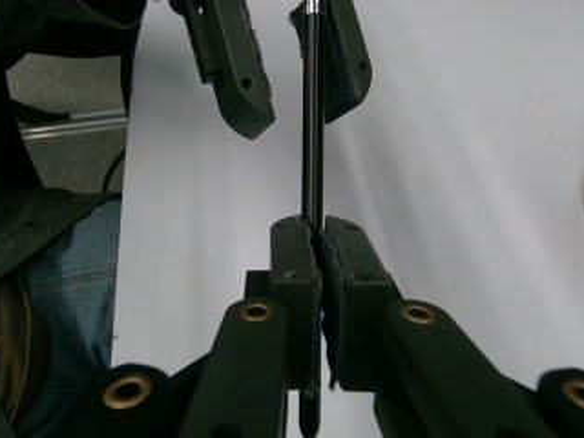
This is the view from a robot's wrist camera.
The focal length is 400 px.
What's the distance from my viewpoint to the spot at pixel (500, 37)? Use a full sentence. The camera is separated from the spot at pixel (500, 37) by 34.3 cm.
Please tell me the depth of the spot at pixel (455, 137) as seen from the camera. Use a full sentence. The z-distance from the camera to the spot at pixel (455, 137) is 28.1 cm.
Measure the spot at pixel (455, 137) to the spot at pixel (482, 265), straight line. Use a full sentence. The spot at pixel (482, 265) lies at a distance from the spot at pixel (455, 137) of about 9.8 cm.
